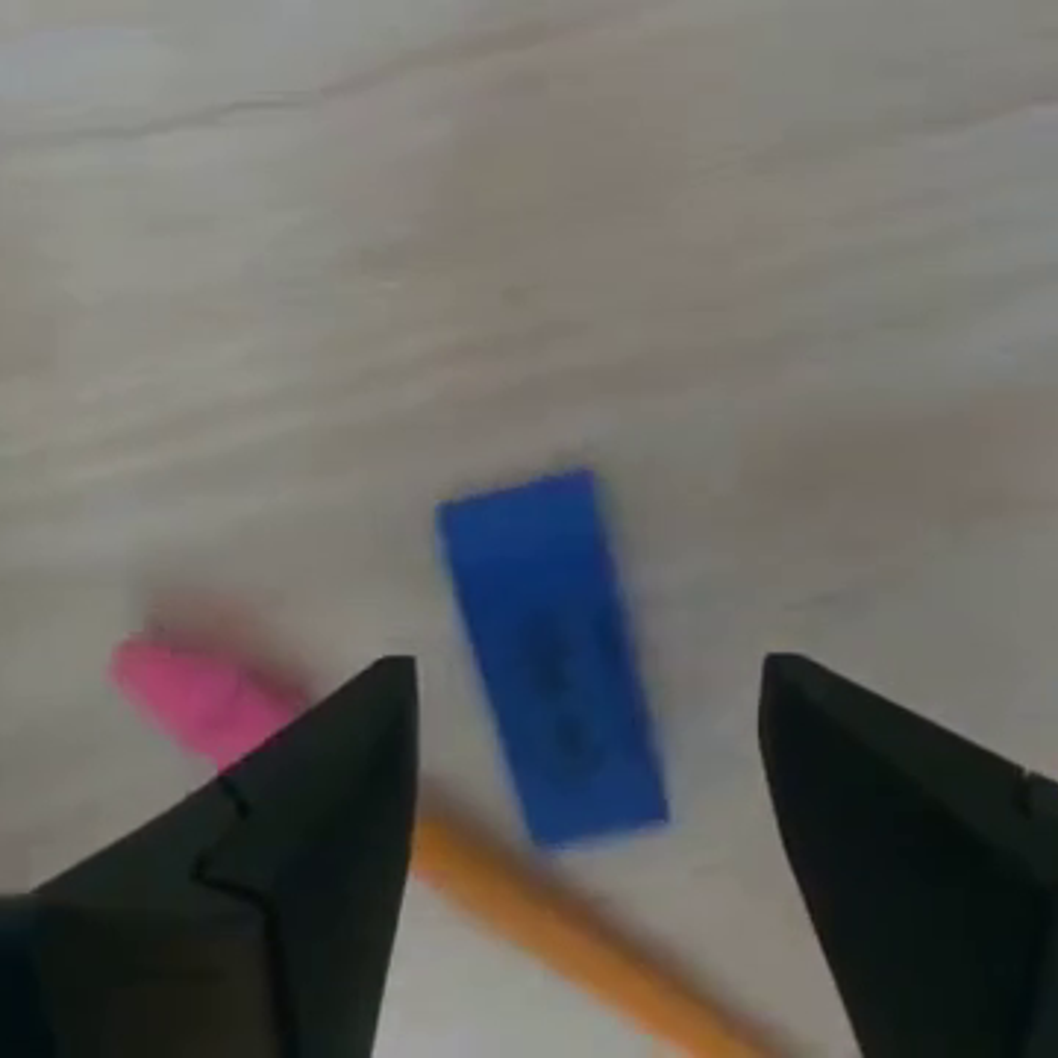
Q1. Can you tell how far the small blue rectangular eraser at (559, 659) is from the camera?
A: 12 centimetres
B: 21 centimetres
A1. A

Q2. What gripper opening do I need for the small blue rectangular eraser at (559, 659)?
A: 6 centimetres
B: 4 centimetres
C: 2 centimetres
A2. C

